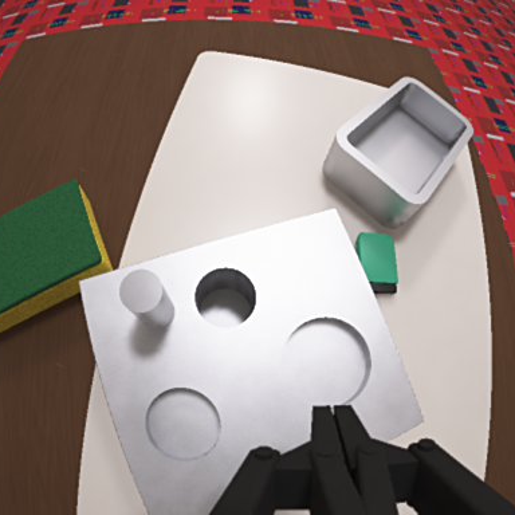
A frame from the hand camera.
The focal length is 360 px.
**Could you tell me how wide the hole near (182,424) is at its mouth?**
Approx. 39 millimeters.

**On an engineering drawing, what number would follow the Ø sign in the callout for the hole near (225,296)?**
Approx. 34 millimeters.

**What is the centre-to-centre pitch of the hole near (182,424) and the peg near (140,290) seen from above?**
Approx. 61 millimeters.

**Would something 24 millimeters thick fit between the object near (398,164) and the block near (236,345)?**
Yep.

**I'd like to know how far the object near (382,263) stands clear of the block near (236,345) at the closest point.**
Approx. 18 millimeters.

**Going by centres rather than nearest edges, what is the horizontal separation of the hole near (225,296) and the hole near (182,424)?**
Approx. 72 millimeters.

